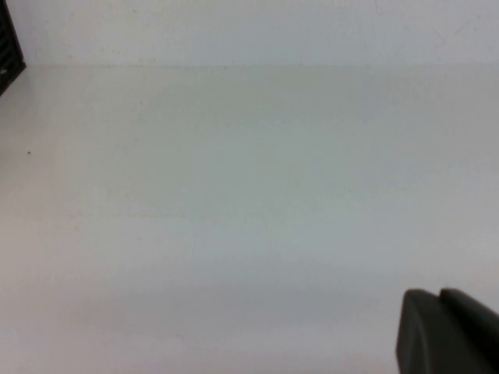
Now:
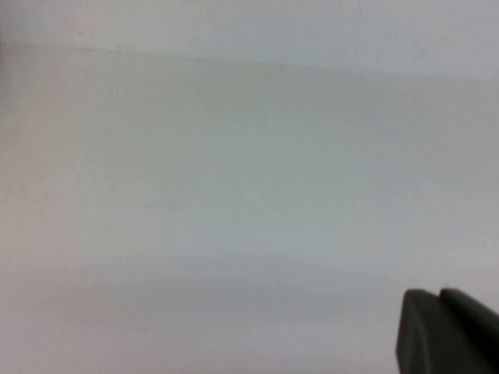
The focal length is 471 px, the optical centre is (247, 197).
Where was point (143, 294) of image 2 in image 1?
[178, 301]
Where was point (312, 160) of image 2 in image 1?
[336, 158]
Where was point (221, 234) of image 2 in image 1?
[250, 237]
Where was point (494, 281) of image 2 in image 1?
out of view
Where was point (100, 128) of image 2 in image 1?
[127, 141]
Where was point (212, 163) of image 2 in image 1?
[237, 168]
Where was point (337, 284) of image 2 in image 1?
[369, 280]
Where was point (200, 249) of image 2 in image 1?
[230, 254]
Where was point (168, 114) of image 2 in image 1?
[191, 122]
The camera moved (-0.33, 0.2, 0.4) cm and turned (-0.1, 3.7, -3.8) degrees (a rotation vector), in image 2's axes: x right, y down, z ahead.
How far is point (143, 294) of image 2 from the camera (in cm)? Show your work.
Same point in image 1: (178, 301)
Lens distortion: small
With the camera's turn undone = (178, 301) rotated by (0.1, -3.7, 3.8) degrees = (140, 296)
Disparity in x = 140 - 143 = -3 px, too small to triangulate
Depth by eye ~ 30.0 cm
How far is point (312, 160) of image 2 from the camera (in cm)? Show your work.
Same point in image 1: (336, 158)
Lens distortion: small
With the camera's turn undone = (336, 158) rotated by (0.1, -3.7, 3.8) degrees = (307, 162)
Disparity in x = 307 - 312 = -5 px, too small to triangulate
Depth by eye ~ 42.8 cm
